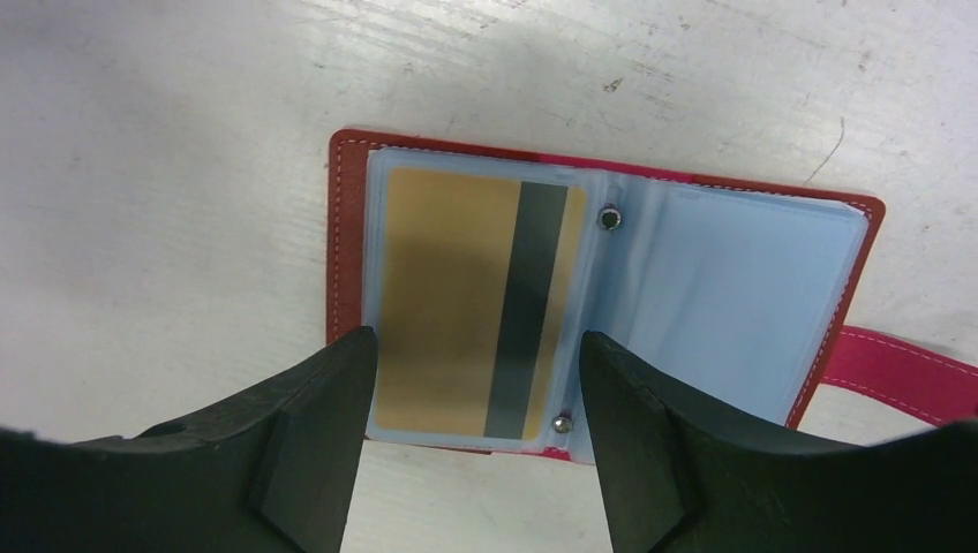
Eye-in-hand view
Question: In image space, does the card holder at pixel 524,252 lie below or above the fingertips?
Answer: above

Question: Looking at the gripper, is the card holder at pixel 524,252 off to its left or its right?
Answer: right

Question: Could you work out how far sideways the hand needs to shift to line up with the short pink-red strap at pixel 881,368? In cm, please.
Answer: 13 right

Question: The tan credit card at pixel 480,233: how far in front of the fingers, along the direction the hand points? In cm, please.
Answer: 2

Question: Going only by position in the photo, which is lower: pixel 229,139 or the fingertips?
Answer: the fingertips

